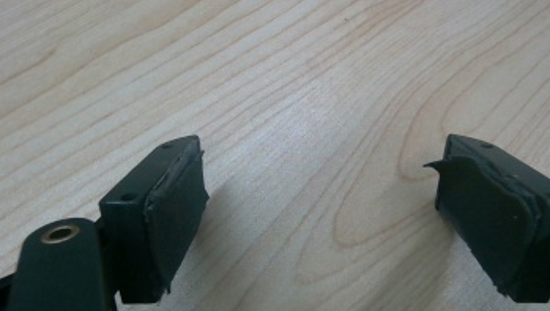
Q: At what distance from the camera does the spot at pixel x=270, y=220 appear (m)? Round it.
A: The camera is 0.10 meters from the spot at pixel x=270, y=220.
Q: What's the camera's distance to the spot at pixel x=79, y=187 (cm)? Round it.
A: About 11 centimeters from the camera.
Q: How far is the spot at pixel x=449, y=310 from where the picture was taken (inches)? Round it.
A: Somewhere near 4 inches.
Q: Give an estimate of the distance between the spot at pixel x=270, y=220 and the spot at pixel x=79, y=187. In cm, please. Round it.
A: Straight line: 6 centimeters.
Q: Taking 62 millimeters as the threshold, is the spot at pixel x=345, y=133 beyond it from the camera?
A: yes
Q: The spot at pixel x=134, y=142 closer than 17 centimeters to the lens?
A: yes
